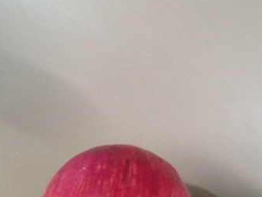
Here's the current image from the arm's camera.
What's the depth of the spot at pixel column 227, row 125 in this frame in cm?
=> Looks like 35.5 cm.
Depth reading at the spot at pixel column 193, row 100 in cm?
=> Roughly 35.6 cm.
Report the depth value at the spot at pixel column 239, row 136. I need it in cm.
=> It's about 35.5 cm away.
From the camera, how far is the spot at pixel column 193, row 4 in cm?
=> 34.9 cm.
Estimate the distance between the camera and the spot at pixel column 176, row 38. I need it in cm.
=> Somewhere near 35.3 cm.
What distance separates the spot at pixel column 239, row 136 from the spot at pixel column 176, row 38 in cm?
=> That's roughly 13.6 cm.
